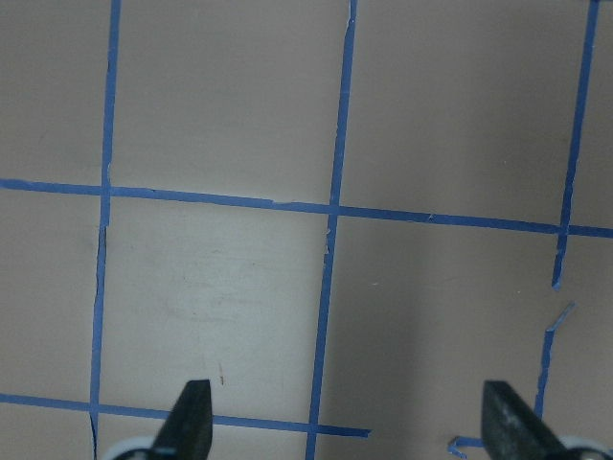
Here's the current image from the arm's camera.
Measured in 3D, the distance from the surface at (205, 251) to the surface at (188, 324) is 0.082m.
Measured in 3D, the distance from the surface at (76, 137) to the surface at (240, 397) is 0.329m.
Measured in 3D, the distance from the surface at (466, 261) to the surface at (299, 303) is 0.183m.
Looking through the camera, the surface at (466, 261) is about 0.469m away.
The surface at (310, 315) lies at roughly 0.478m from the camera.
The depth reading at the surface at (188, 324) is 0.482m.
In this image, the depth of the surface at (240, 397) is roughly 0.486m.
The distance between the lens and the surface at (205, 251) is 0.475m.
